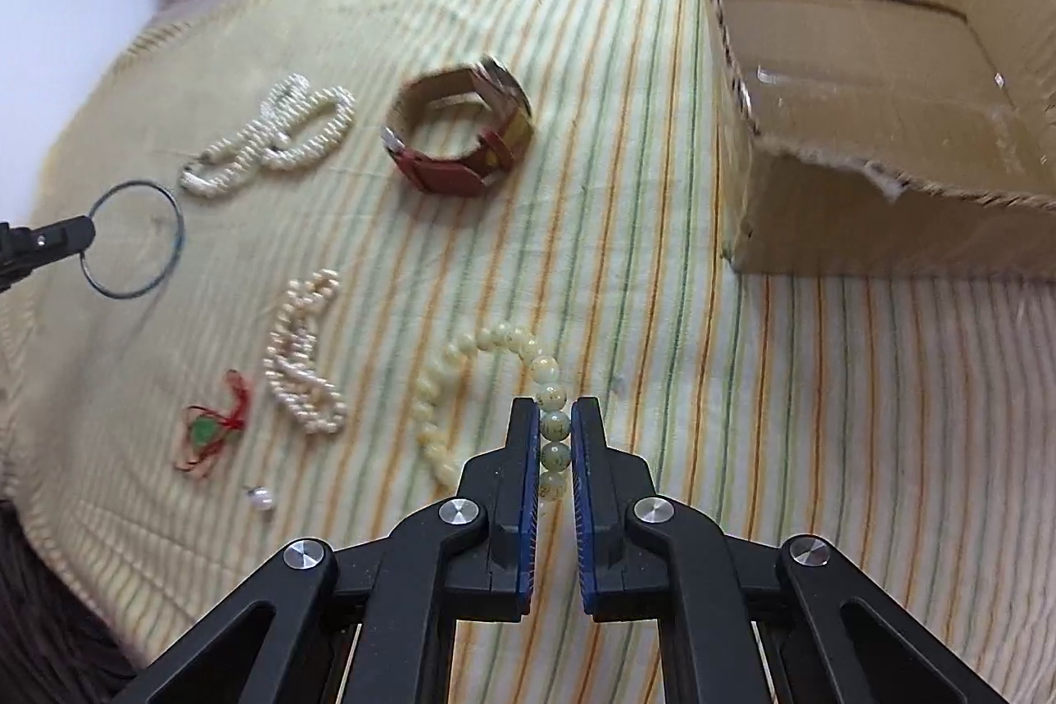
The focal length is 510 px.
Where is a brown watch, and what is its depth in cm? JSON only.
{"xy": [462, 175], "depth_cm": 17.4}
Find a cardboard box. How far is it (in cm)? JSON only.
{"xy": [922, 106], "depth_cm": 15.9}
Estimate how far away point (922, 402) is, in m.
0.123
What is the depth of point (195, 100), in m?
0.270
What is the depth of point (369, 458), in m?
0.152
